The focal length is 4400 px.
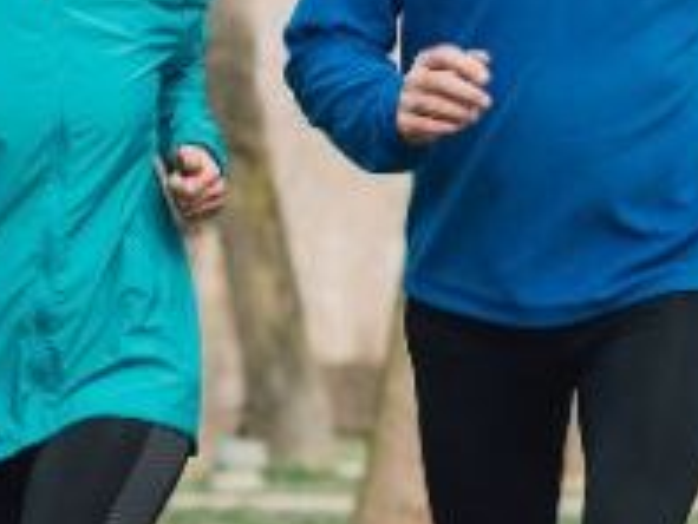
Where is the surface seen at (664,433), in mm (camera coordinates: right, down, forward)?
(431, 235, 6053)

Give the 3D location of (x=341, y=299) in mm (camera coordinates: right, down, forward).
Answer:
(-116, 599, 70870)

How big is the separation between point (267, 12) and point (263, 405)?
2346 cm

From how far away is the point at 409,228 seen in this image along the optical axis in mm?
6285

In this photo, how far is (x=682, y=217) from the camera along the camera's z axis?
6.10 meters

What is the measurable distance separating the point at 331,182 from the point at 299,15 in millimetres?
57867

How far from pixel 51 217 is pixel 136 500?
422mm

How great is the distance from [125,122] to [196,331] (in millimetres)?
366

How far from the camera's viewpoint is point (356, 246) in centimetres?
6987

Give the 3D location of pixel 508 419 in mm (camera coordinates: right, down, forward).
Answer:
(224, 222, 6225)

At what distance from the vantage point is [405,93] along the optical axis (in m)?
5.94

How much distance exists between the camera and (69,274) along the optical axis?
612 cm

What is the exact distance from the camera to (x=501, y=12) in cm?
609

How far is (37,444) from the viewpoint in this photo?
6.18 metres

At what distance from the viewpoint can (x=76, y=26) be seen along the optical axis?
243 inches

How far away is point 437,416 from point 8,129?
0.74 m

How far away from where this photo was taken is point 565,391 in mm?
6245
